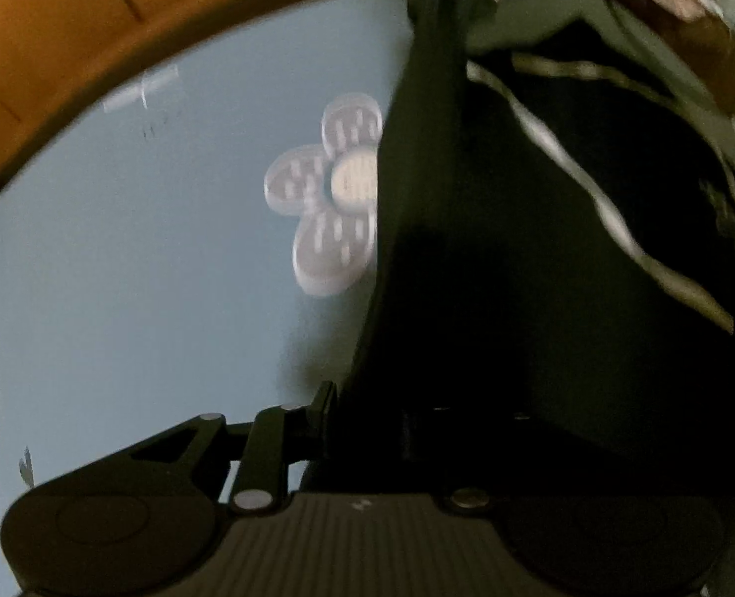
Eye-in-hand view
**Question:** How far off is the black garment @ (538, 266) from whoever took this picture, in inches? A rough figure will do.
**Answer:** 8 in

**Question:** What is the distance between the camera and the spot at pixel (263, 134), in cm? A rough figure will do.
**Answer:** 28 cm

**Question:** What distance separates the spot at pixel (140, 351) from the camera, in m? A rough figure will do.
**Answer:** 0.24 m

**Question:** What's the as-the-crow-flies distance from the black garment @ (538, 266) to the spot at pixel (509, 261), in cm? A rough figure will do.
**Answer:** 2 cm

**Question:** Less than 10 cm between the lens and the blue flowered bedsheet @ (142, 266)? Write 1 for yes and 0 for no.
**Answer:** 0

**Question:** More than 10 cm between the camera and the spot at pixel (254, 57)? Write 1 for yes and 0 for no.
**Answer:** 1

